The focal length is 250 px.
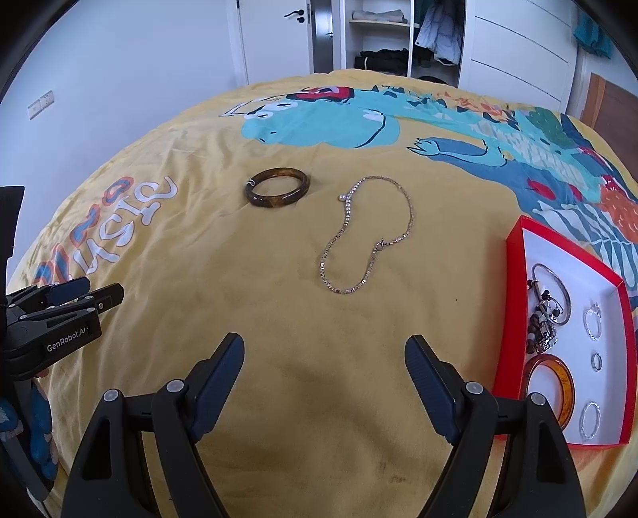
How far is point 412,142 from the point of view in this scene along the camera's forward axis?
0.342 meters

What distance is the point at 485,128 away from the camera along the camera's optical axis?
1.393 feet

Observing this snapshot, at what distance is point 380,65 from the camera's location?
1.067m

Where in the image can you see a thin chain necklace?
(368, 235)

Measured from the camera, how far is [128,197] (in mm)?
295

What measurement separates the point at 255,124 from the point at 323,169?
9.97 inches

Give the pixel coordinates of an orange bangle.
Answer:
[552, 389]

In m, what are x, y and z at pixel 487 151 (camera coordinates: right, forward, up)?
(0.296, 0.336, 0.219)

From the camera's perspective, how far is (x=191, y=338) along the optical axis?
16.6cm

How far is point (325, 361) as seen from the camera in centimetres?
15.7

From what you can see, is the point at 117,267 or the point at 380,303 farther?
the point at 117,267

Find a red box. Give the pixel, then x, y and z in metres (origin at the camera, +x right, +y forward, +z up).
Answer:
(514, 311), at (0.148, 0.148, -0.031)

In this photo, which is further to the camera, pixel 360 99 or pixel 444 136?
pixel 360 99

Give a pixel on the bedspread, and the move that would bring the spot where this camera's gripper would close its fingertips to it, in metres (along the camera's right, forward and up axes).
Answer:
[319,132], offset (-0.010, 0.243, 0.276)

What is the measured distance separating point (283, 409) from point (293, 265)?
11.6cm

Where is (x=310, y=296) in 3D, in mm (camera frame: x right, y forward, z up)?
(-11, 189, -19)

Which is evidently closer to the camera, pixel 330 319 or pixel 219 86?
pixel 330 319

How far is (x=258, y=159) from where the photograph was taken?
1.055 ft

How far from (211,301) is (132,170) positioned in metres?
0.434

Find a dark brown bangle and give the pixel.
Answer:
(278, 187)

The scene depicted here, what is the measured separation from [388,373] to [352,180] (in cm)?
21.8

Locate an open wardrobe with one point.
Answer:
[382,36]

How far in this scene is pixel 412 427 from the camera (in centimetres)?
12.5
